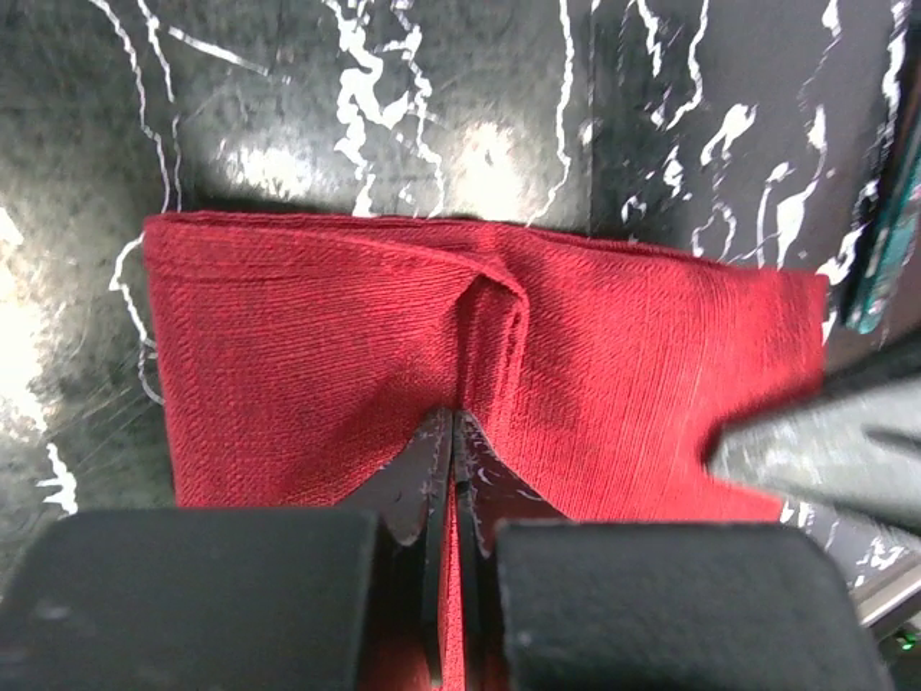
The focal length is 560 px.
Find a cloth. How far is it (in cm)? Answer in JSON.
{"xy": [317, 346], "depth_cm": 12.2}
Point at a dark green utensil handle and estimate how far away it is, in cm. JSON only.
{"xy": [881, 245], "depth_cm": 22.0}
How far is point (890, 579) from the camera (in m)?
0.373
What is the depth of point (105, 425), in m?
0.119
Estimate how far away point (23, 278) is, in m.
0.103
